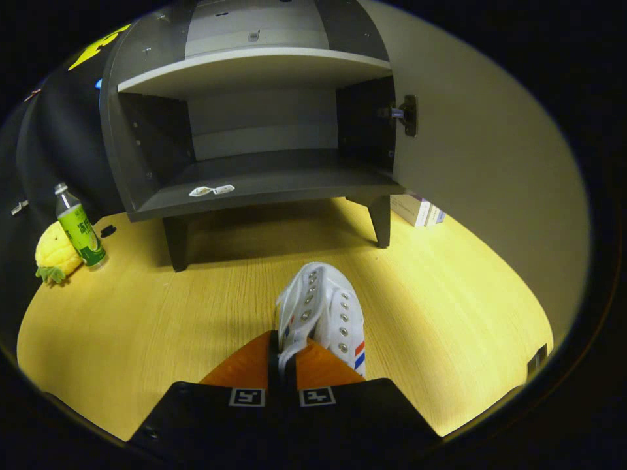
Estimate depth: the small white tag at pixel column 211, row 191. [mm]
220 millimetres
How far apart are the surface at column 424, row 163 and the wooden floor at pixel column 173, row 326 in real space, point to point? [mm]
346 millimetres
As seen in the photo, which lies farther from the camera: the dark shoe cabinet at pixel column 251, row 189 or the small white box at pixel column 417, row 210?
The small white box
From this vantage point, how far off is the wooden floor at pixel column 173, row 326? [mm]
188 millimetres
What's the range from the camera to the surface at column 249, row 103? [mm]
375 millimetres
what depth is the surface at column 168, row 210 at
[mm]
191 millimetres
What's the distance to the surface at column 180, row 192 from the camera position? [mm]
225 millimetres
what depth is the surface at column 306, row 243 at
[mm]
337 millimetres
